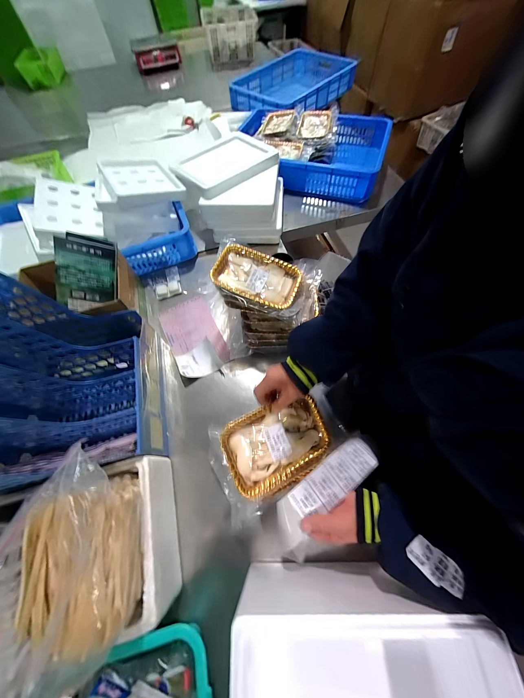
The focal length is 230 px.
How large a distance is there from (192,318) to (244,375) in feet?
0.78

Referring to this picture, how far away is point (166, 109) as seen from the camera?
3.620ft

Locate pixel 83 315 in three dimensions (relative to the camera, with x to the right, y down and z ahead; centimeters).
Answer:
(-39.4, -7.4, 51.7)

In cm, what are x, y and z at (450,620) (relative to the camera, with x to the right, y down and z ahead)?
(20.8, 30.0, 25.8)

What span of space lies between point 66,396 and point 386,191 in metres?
1.26

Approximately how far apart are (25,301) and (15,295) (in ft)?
0.06

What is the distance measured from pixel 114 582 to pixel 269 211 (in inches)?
32.44

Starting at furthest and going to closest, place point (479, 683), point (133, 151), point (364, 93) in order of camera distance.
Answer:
point (364, 93)
point (133, 151)
point (479, 683)

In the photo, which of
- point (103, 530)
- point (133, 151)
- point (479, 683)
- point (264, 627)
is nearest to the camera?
point (264, 627)

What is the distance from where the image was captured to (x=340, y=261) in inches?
49.83

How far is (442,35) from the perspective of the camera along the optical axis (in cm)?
121.6

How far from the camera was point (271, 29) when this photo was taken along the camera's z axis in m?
1.58

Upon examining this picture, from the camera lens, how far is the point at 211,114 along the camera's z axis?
105.5 cm

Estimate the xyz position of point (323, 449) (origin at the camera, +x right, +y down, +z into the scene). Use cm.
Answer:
(11.3, 18.6, 43.2)

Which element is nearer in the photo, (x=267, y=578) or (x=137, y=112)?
(x=267, y=578)

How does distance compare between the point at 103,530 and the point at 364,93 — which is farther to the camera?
the point at 364,93

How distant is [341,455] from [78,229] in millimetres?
896

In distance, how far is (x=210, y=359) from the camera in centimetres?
61.6

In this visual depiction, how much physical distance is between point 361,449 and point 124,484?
0.41 metres

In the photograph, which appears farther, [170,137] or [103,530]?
[170,137]

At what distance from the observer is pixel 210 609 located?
0.42 metres

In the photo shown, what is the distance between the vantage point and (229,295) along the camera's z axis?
52.5 cm

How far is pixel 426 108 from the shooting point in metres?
1.51
